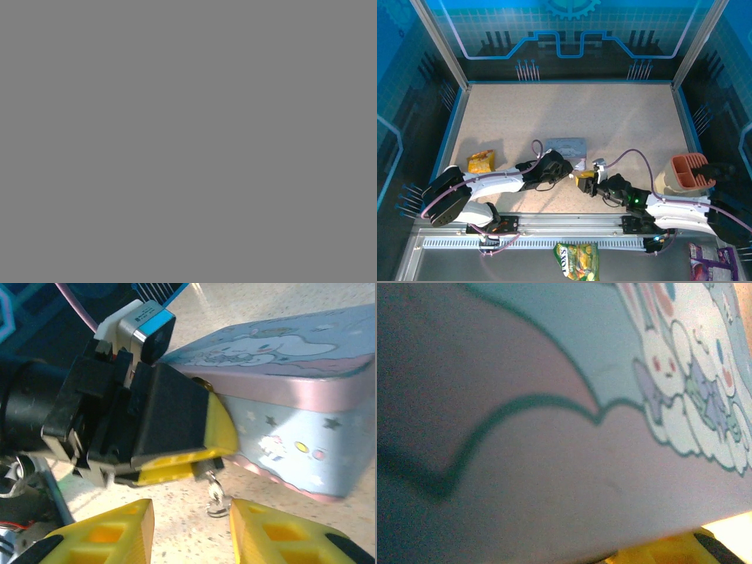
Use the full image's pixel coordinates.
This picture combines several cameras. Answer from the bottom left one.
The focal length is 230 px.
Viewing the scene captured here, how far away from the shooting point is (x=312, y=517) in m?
0.168

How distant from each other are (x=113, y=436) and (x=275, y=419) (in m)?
0.082

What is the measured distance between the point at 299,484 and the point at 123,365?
0.115 metres

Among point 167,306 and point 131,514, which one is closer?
point 131,514

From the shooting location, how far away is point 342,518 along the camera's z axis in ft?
0.518

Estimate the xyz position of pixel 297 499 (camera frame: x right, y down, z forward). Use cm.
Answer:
(8.7, 5.8, 18.0)

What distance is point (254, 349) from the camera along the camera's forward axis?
149mm

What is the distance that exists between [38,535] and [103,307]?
1.978 feet

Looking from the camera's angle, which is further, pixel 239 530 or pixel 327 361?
pixel 327 361

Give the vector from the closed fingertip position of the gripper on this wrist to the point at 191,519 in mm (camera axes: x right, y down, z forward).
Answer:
(1, 55, 126)

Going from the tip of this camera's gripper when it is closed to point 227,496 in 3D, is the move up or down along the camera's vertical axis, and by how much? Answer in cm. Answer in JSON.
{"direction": "down", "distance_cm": 3.0}

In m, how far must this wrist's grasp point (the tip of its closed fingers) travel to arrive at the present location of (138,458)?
0.035

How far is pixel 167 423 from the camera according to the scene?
0.118 m

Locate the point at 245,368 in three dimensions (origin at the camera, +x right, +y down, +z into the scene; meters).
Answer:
(0.031, -0.031, 0.123)

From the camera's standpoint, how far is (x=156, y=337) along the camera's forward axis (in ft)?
0.555

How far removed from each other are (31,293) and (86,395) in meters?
0.639

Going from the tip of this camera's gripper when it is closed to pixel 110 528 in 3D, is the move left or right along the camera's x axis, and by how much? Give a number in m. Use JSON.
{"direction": "left", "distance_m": 0.026}

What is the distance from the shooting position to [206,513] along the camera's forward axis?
0.705 feet

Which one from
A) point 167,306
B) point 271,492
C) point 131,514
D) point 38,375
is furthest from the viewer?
point 167,306

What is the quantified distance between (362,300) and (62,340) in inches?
25.68

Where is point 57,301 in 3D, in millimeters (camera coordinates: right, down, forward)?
(-339, -320, 586)

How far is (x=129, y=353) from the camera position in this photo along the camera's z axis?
0.415 feet

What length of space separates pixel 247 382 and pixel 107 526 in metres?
0.090

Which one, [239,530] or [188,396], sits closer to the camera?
[239,530]

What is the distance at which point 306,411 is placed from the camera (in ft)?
0.328

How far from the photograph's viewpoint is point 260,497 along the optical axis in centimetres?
19.7

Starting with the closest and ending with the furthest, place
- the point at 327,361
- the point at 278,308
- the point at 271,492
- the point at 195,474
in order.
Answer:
the point at 327,361 → the point at 195,474 → the point at 271,492 → the point at 278,308
